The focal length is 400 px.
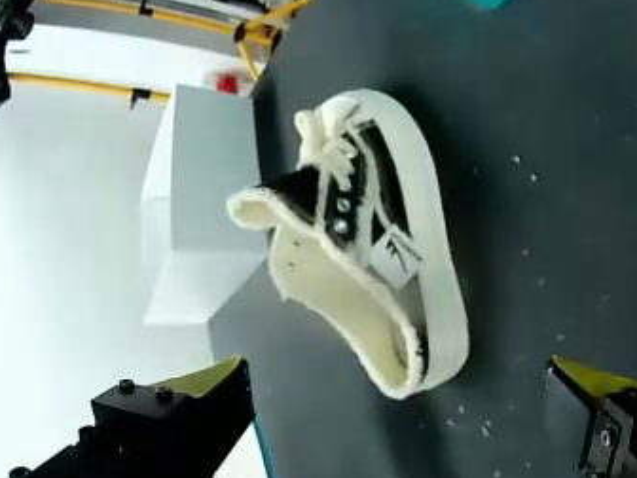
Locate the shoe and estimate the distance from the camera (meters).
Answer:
(363, 234), 0.264 meters

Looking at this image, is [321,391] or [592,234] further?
[321,391]

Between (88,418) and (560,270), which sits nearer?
(560,270)

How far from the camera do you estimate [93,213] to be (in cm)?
156.9

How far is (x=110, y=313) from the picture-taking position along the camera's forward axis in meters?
1.459

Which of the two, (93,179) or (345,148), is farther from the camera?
(93,179)

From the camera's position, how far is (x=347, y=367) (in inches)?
15.57

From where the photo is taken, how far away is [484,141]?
26.2 cm

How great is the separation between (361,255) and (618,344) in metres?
0.169

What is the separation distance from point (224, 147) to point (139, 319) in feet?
3.909

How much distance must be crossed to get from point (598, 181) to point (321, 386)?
0.359m

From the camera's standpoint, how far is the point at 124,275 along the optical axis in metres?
1.553

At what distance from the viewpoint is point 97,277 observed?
4.858 feet

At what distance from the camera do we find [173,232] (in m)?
0.497

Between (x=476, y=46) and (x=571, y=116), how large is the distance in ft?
0.343

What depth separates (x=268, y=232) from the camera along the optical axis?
56.7cm

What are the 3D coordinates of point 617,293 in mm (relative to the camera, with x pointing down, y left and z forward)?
(32, -164, 177)

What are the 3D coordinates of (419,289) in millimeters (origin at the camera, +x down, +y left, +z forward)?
(34, -68, 264)
